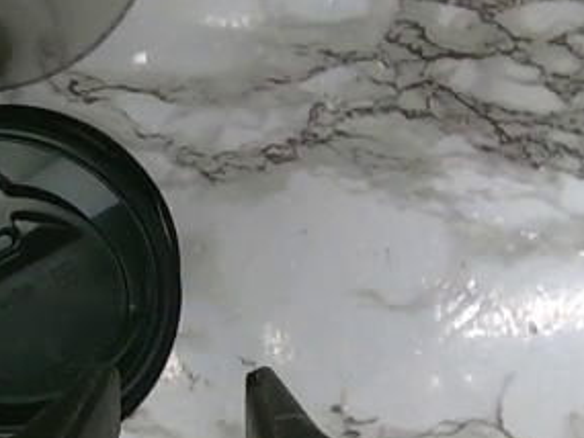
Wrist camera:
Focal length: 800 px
sensor-to-spot at (93,410) distance:
11 cm
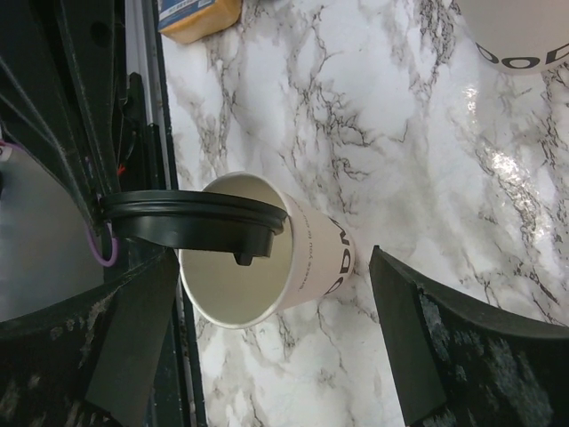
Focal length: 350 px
sensor-to-spot at (288,161) distance:
32 cm
